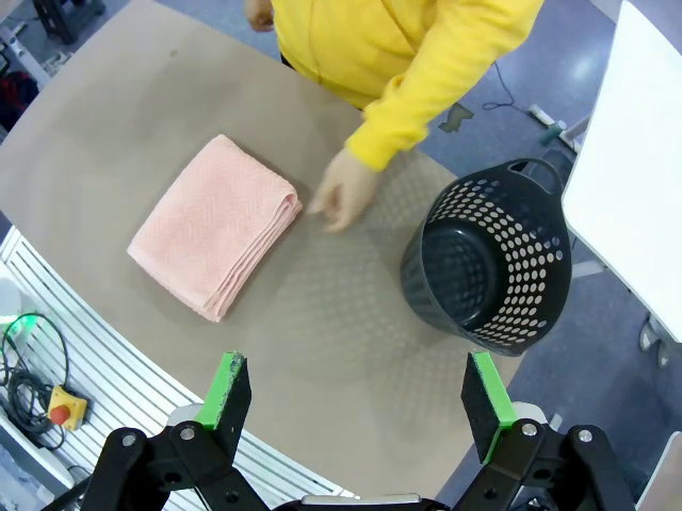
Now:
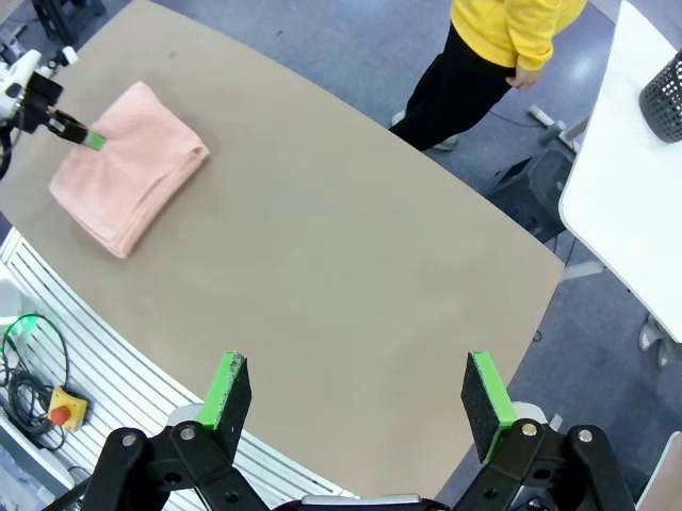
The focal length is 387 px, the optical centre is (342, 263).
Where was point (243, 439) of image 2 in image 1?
[243, 438]
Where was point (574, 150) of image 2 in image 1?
[575, 150]
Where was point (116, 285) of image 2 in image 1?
[116, 284]
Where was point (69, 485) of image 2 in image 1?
[69, 485]
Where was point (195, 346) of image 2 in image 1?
[195, 345]
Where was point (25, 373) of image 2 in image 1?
[24, 372]
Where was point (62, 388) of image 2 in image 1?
[61, 387]
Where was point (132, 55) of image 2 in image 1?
[133, 54]
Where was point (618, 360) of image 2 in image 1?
[618, 360]
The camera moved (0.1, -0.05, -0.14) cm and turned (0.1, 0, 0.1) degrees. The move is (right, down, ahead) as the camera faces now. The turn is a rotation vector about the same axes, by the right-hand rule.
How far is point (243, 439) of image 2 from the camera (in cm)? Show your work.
Match in image 1: (243, 438)
Lens distortion: too large to triangulate
Depth by eye ≈ 72.4 cm
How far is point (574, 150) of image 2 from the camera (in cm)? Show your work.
Match in image 1: (575, 150)
Lens distortion: too large to triangulate
Depth by eye ≈ 177.9 cm
